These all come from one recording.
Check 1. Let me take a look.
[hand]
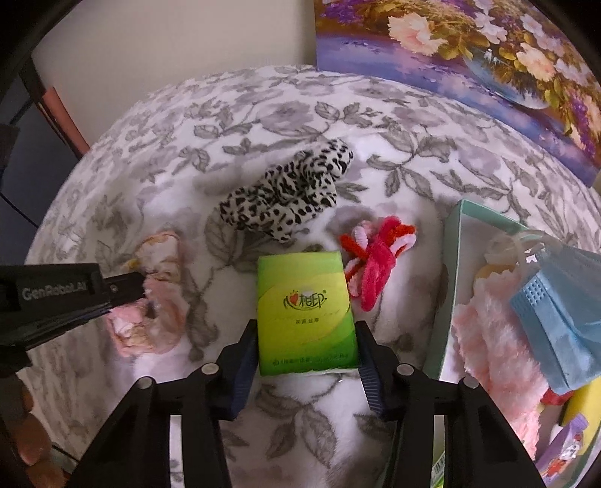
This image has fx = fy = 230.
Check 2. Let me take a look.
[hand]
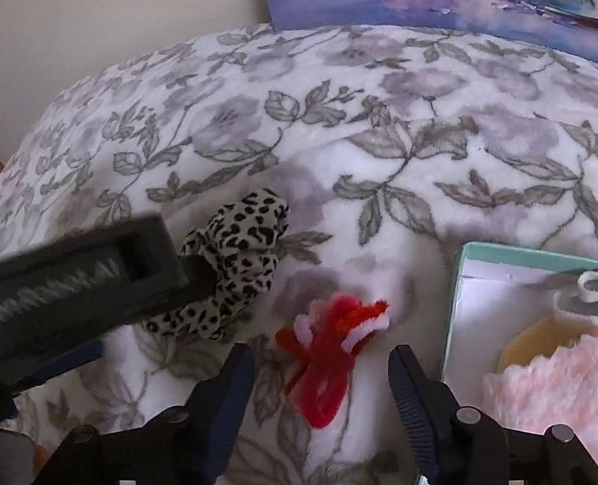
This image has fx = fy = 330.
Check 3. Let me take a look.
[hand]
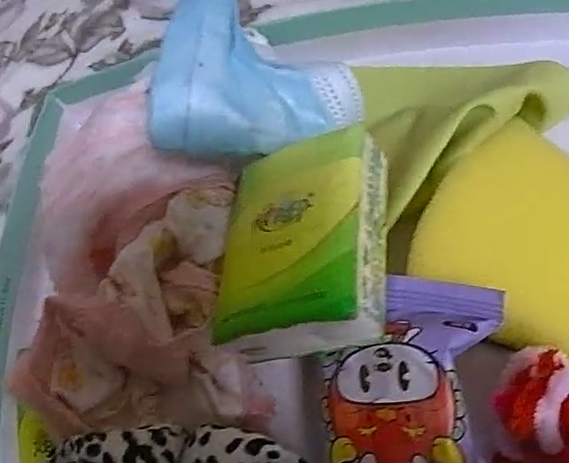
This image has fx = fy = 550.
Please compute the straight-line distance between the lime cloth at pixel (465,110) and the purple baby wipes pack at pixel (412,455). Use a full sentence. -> The distance separating the lime cloth at pixel (465,110) and the purple baby wipes pack at pixel (412,455) is roughly 4.2 in.
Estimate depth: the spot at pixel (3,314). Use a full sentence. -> The depth of the spot at pixel (3,314) is 8.6 in.
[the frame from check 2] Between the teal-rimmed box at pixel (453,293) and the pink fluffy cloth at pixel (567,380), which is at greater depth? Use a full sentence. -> Between the pink fluffy cloth at pixel (567,380) and the teal-rimmed box at pixel (453,293), the one that lies farther from the camera is the teal-rimmed box.
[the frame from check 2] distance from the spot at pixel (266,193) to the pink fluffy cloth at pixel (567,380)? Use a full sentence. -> The Euclidean distance from the spot at pixel (266,193) to the pink fluffy cloth at pixel (567,380) measures 5.5 in.
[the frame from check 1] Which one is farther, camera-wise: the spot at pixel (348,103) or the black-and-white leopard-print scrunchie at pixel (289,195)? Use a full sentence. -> Ranking the spot at pixel (348,103) and the black-and-white leopard-print scrunchie at pixel (289,195) by depth, the farther comes out as the spot at pixel (348,103).
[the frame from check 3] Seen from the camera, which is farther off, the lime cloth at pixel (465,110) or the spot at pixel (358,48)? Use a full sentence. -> Comparing how far the lime cloth at pixel (465,110) and the spot at pixel (358,48) are from the camera, the farther is the spot at pixel (358,48).
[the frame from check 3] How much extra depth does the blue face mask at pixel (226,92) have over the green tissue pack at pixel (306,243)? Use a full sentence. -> Behind the green tissue pack at pixel (306,243), at a greater camera distance, sits the blue face mask at pixel (226,92), by 0.9 in.
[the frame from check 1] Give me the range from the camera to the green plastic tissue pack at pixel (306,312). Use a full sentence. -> Along the camera's viewing axis, the green plastic tissue pack at pixel (306,312) is 4.2 in out.
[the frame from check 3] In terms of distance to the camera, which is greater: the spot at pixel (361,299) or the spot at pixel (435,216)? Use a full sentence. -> Of the spot at pixel (361,299) and the spot at pixel (435,216), the one farther from the camera is the spot at pixel (435,216).
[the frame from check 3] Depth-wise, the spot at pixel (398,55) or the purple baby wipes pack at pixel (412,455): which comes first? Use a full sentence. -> Of the two, the spot at pixel (398,55) and the purple baby wipes pack at pixel (412,455), the one nearest the camera is the purple baby wipes pack at pixel (412,455).
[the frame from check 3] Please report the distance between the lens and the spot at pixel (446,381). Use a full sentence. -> Looking through the camera, the spot at pixel (446,381) is about 5.0 in away.
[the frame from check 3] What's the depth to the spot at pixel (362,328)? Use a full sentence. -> The scene depth at the spot at pixel (362,328) is 5.3 in.
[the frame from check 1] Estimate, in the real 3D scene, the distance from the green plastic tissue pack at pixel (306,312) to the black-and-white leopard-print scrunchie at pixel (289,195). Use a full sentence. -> Measured point to point, the green plastic tissue pack at pixel (306,312) and the black-and-white leopard-print scrunchie at pixel (289,195) are 3.0 in apart.
